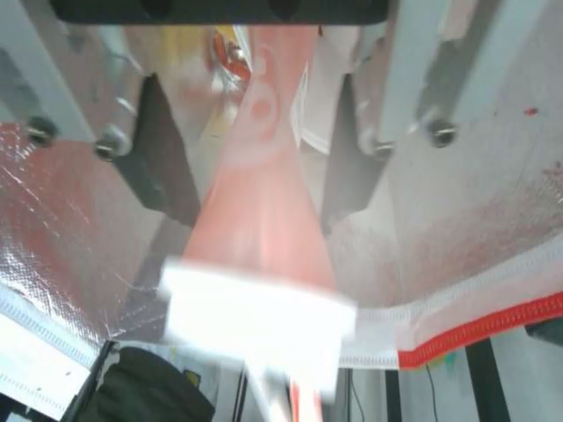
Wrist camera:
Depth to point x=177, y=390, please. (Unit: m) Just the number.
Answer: 0.745
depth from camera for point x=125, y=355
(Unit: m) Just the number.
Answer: 0.748
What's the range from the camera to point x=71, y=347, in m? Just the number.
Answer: 0.176
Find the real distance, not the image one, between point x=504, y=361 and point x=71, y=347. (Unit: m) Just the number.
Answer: 0.848
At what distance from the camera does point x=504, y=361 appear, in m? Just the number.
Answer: 0.666
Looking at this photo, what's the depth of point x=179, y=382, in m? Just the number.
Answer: 0.754
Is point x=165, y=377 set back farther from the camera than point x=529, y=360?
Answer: yes
